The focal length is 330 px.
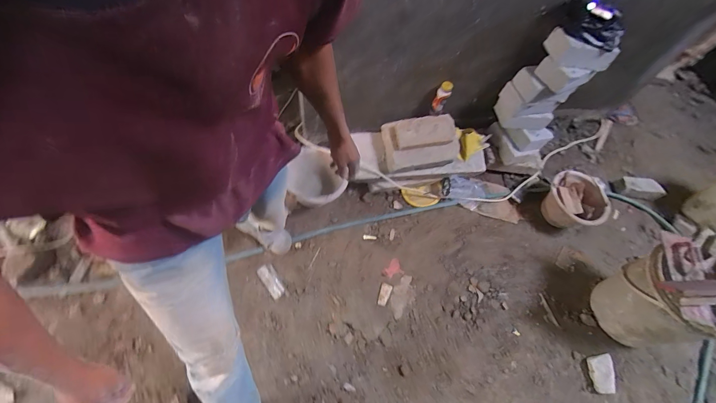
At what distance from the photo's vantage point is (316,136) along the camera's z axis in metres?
1.39

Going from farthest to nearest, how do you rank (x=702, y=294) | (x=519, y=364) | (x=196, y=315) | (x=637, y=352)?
(x=637, y=352)
(x=519, y=364)
(x=702, y=294)
(x=196, y=315)

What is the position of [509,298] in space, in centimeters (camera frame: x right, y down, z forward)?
(64.2, 41.0, 139.1)

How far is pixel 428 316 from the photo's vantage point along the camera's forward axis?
4.246ft

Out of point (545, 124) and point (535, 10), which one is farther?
point (545, 124)

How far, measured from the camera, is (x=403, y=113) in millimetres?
1367

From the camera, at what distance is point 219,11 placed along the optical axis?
0.20 m

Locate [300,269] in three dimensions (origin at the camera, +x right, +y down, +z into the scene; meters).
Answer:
(-0.230, 0.273, 1.319)

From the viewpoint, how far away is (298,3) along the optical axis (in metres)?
0.26

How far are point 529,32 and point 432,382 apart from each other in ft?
4.43

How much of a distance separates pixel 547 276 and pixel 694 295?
0.51 metres

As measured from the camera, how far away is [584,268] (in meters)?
1.49

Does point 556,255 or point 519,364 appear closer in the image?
point 519,364

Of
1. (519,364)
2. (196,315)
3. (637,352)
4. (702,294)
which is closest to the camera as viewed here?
(196,315)

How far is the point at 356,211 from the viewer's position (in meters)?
1.49

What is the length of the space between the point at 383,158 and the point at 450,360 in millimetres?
837

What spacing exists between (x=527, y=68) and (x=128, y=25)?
149.1cm

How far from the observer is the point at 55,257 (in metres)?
1.25

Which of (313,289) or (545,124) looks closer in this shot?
(313,289)

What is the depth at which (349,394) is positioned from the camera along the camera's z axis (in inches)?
44.68

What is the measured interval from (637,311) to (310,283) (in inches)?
47.87

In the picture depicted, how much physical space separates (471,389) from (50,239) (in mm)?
1658

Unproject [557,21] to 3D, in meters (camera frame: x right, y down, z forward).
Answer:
(0.759, -0.685, 1.248)
